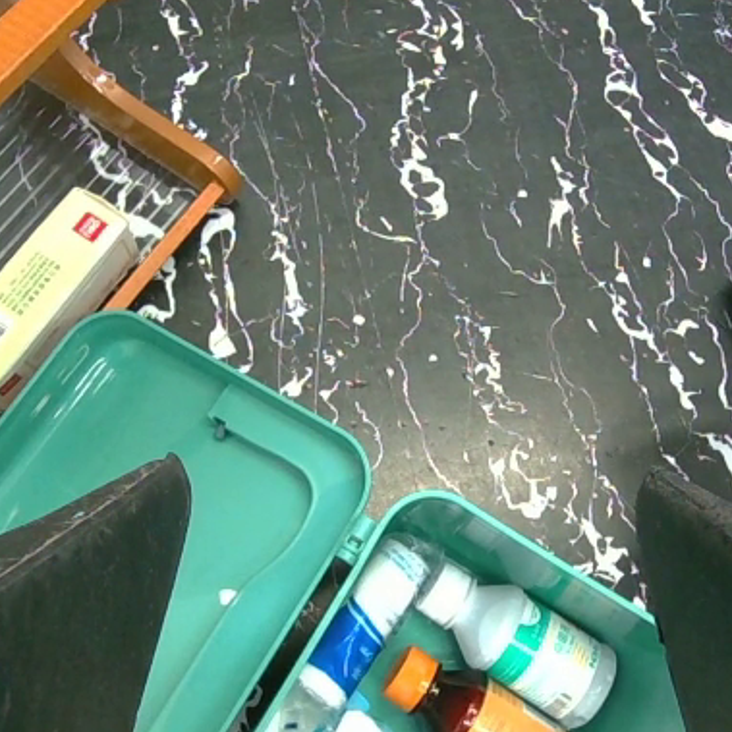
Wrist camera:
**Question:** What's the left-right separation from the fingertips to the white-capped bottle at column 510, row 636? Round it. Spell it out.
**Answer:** Right two inches.

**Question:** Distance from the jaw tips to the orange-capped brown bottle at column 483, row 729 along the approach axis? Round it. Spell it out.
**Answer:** One inch.

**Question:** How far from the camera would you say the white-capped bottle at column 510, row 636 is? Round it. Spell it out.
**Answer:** Fourteen inches.

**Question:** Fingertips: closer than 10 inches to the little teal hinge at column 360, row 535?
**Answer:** Yep.

